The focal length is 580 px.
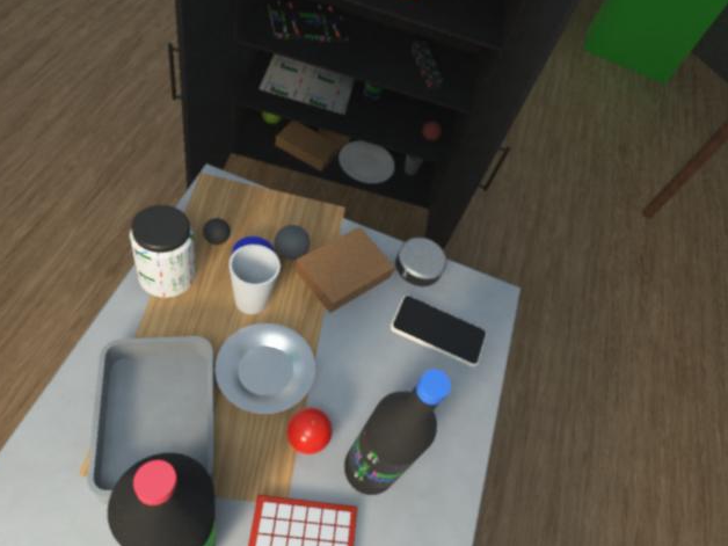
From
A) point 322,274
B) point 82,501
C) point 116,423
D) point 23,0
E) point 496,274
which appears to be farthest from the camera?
point 23,0

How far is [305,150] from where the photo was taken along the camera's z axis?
2.155m

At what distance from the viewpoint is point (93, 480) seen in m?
0.693

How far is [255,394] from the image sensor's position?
0.831 meters

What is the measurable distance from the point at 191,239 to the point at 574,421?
1458 millimetres

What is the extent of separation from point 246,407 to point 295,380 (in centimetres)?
7.9

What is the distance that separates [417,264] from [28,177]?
1.511 meters

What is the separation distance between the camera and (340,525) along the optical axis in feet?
2.460

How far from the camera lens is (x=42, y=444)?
751mm

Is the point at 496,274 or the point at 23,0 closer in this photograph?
the point at 496,274

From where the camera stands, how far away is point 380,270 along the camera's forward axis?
3.133 ft

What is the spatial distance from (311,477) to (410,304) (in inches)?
12.54

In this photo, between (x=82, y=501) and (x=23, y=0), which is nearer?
(x=82, y=501)

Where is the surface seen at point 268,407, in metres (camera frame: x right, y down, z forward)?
(-0.131, 0.186, 0.816)

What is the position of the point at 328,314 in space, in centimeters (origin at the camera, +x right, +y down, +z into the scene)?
(-5.5, 6.6, 93.1)

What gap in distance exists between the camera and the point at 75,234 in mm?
1842

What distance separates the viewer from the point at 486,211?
7.402 ft

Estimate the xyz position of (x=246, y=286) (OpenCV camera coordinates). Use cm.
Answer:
(-16.2, 1.9, 82.1)

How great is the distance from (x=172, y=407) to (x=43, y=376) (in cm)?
98.9

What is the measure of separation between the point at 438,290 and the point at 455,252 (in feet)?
3.724

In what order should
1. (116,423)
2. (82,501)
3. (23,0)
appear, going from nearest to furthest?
(82,501) < (116,423) < (23,0)

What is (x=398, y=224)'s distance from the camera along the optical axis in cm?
212.8
